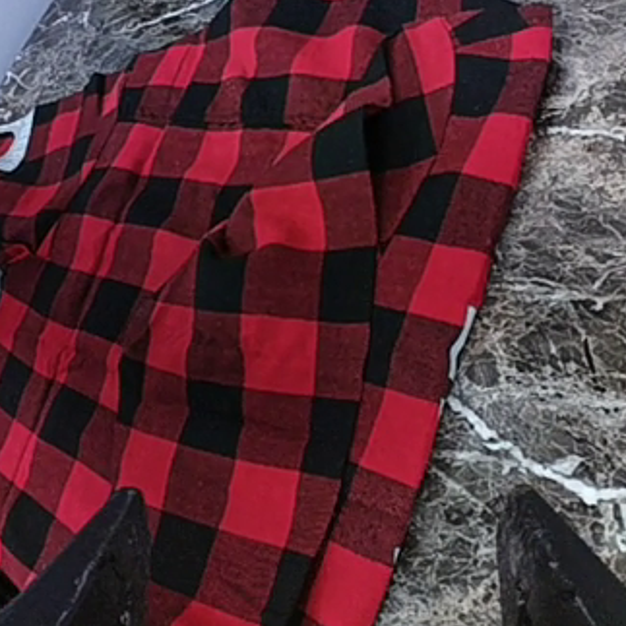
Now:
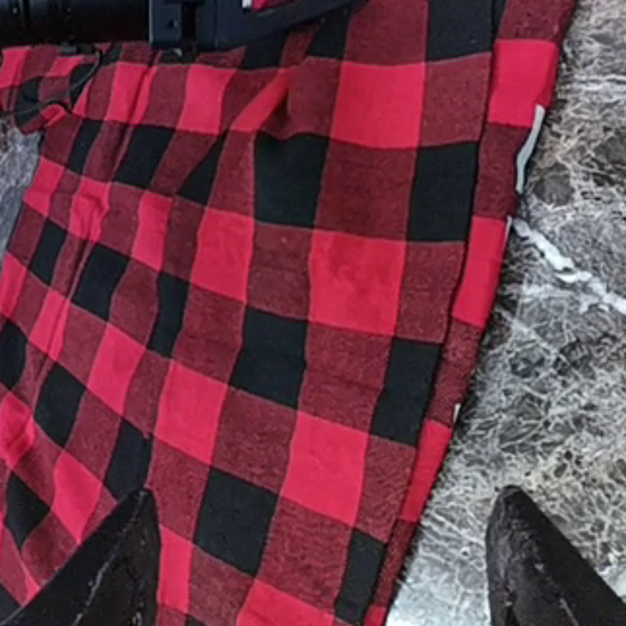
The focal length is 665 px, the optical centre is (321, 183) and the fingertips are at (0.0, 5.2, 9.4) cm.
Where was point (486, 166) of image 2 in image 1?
[423, 354]
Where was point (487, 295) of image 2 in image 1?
[423, 460]
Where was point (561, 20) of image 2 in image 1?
[493, 232]
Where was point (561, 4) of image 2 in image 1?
[493, 218]
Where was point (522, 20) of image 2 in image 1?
[459, 229]
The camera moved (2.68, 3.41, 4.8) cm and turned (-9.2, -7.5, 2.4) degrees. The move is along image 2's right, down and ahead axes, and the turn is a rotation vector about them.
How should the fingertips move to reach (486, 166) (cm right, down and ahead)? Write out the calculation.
Same point in image 1: (423, 354)
Lens distortion: too large to triangulate
Depth by eye ≈ 24.5 cm
Right of the camera = (x − centre x) × depth / focal length = (486 − 321) × 24.5 / 665 = 6.1 cm
Down from the camera = (y − centre y) × depth / focal length = (166 − 183) × 24.5 / 665 = -0.6 cm
From the fingertips = (right, down, depth) − fingertips = (6.1, -0.6, 24.5) − (0.0, 5.2, 9.4) = (6.1, -5.8, 15.1) cm
Would the fingertips close on that exact spot? no
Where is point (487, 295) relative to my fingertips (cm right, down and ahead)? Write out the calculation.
Same point in image 1: (423, 460)
Lens distortion: too large to triangulate
Depth by eye ≈ 22.8 cm
Right of the camera ≈ 5.9 cm
Down from the camera ≈ 4.0 cm
From the fingertips = (right, down, depth) − fingertips = (5.9, 4.0, 22.8) − (0.0, 5.2, 9.4) = (5.9, -1.2, 13.4) cm
Would the fingertips close on that exact spot? no
